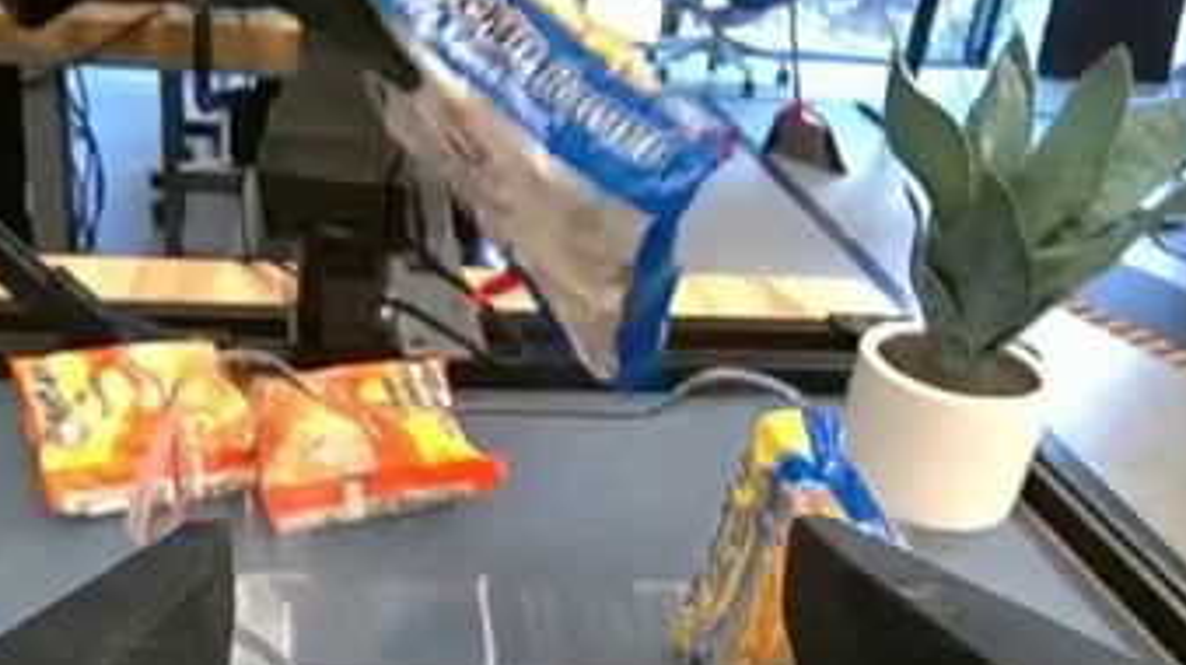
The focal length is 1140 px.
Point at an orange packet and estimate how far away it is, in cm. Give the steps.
Pixel: (99, 393)
Endpoints: (29, 441), (250, 407)
Span in pixels = √((250 - 29)² + (441 - 407)²) = 224 px
Real span ≈ 10.5 cm
Distance = focal length · real span / span in pixels = 1140 · 10.5 / 224 = 53.4 cm
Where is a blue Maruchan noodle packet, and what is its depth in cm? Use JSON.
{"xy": [544, 124], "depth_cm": 24.8}
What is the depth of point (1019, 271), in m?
0.52
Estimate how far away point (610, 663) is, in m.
0.47
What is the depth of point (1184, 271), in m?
3.38
